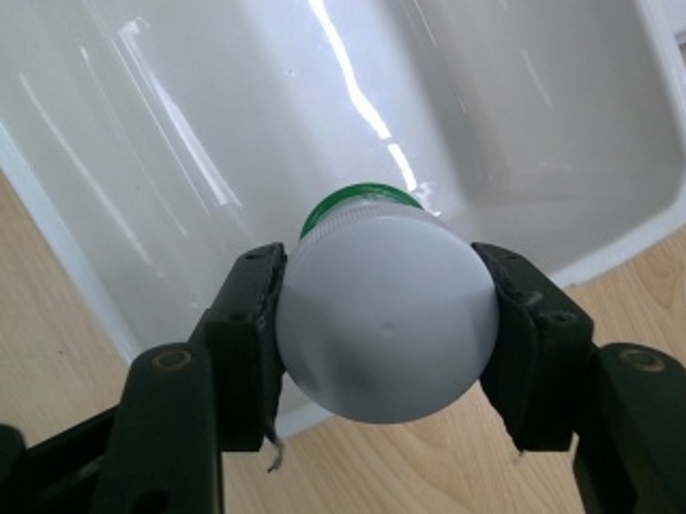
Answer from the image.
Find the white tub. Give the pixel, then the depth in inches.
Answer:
(24, 183), 5 inches
